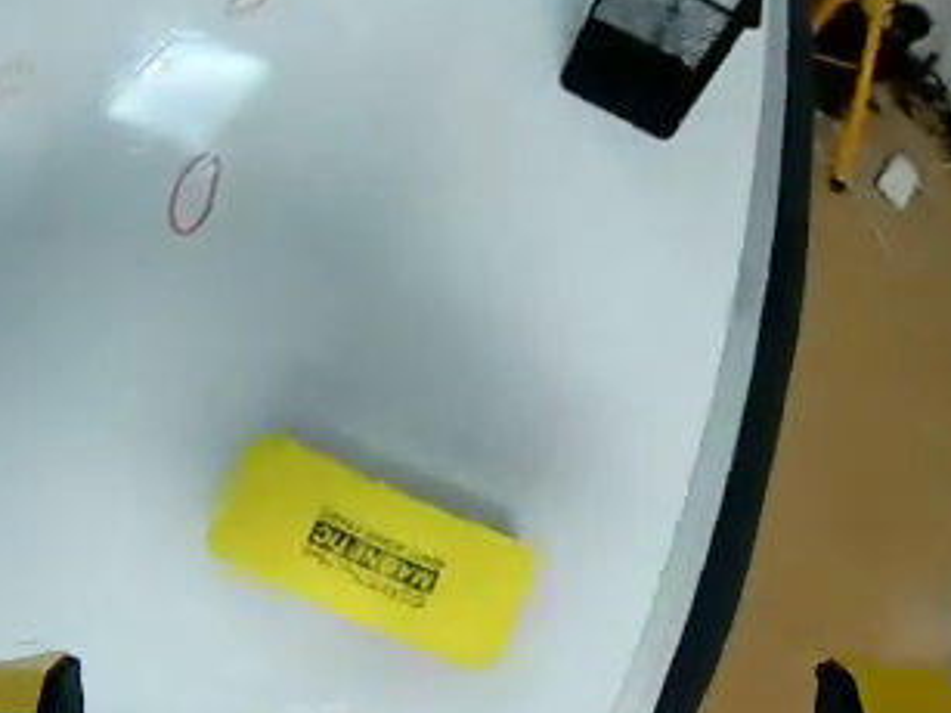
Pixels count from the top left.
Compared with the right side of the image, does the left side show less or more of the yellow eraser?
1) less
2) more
2
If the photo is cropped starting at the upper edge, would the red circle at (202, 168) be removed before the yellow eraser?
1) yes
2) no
1
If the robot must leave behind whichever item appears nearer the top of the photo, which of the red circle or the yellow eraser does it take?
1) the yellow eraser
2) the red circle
1
